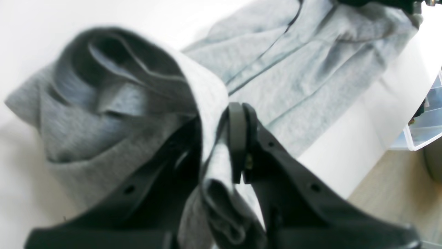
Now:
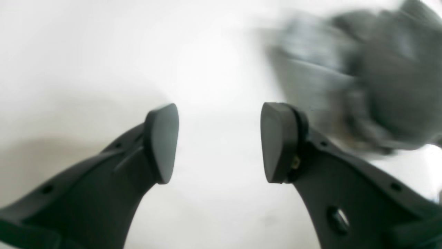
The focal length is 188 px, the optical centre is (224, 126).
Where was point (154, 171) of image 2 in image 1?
on the gripper
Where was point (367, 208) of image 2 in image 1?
on the gripper
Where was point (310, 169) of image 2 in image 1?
on the gripper
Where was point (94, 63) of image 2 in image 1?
out of view
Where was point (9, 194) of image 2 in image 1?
out of view
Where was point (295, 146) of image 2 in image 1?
on the gripper
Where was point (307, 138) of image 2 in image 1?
on the gripper
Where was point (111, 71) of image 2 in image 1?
out of view
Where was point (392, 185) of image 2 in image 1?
on the gripper
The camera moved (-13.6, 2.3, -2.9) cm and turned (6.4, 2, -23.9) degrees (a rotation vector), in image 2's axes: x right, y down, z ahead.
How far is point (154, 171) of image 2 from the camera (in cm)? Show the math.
Same point in image 1: it moves with the camera, so can't triangulate
Depth ≈ 8.8 cm
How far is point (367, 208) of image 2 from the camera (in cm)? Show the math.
Same point in image 1: it moves with the camera, so can't triangulate
Depth ≈ 5.6 cm
